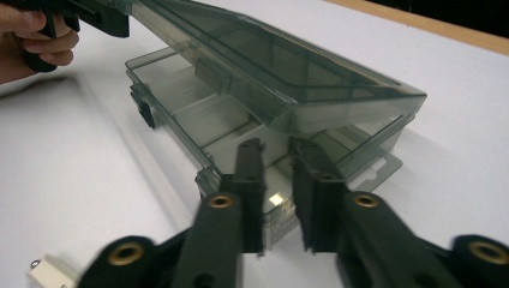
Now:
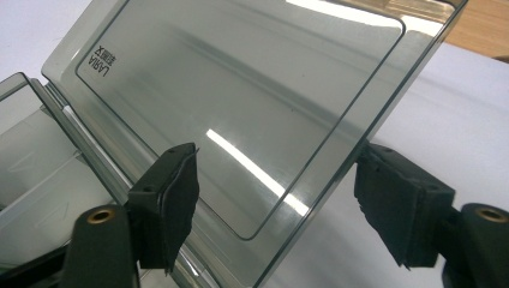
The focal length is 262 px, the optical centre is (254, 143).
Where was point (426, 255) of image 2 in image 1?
on the gripper
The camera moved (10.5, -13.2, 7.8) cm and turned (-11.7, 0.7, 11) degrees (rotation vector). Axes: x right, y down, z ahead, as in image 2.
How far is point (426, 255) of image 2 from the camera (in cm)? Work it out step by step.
In image 1: it moves with the camera, so can't triangulate
Depth by eye ≈ 6.9 cm
